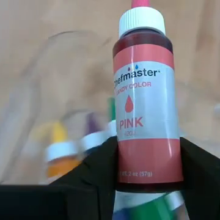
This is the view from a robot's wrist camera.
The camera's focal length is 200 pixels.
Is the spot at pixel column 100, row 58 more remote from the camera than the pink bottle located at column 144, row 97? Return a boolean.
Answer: True
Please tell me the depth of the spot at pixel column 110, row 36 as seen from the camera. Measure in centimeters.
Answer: 31.4 centimeters or so.
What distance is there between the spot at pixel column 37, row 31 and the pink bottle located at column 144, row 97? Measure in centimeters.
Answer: Around 25.0 centimeters.
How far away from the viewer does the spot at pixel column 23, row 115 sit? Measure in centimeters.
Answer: Its depth is about 23.0 centimeters.
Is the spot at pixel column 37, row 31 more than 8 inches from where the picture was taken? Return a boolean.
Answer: True
